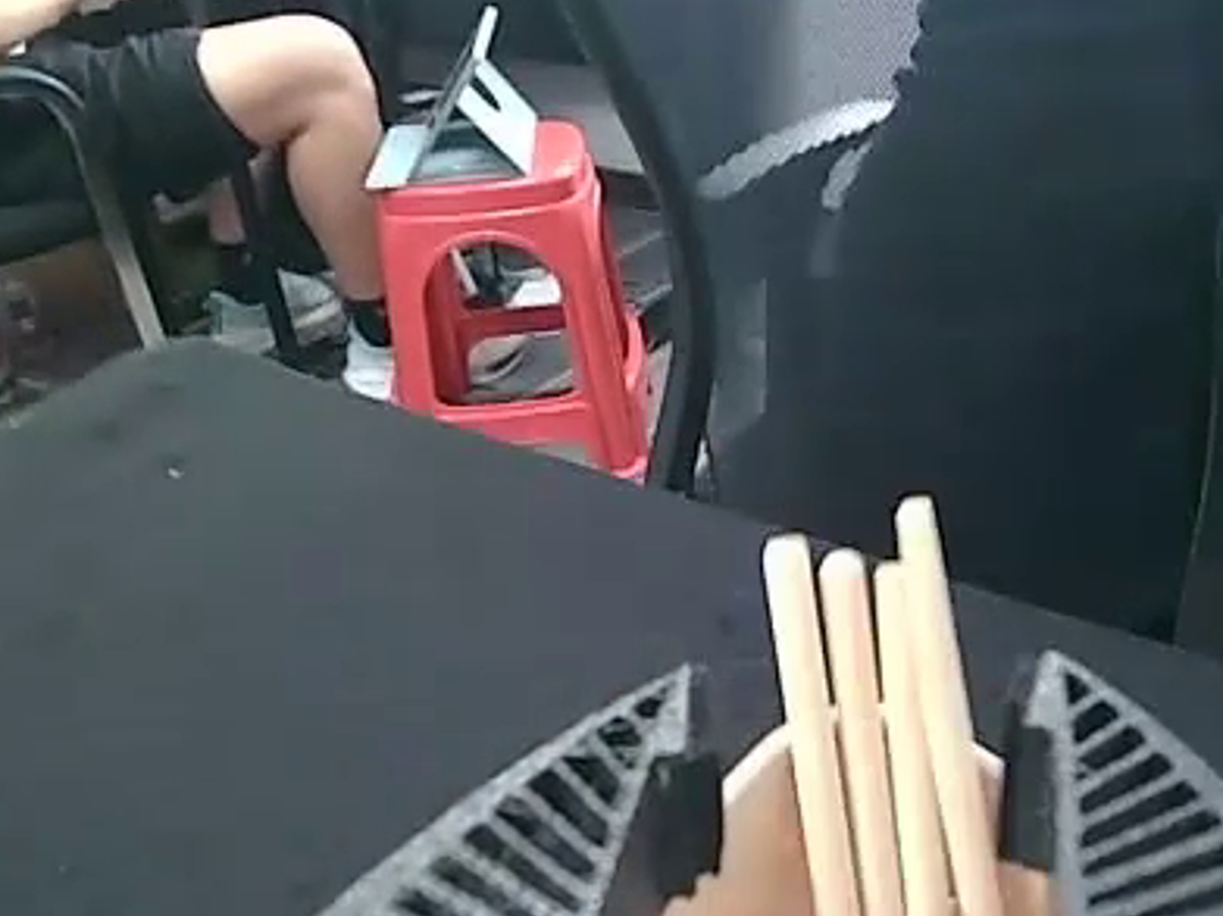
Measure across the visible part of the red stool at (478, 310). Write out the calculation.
Actual span ~ 26.6 cm
Opposite edges: (388, 319), (621, 297)
Apparent span = sqrt((621 - 388)**2 + (319 - 297)**2) = 234 px
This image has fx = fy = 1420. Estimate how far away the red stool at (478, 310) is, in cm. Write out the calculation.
Distance from the camera = focal length * actual span / apparent span = 1420 * 26.6 / 234 = 161.4 cm
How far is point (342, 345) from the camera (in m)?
1.974
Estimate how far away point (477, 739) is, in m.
0.392
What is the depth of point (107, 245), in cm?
157.7
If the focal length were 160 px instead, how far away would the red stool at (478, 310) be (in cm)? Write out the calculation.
Distance from the camera = focal length * actual span / apparent span = 160 * 26.6 / 234 = 18.2 cm
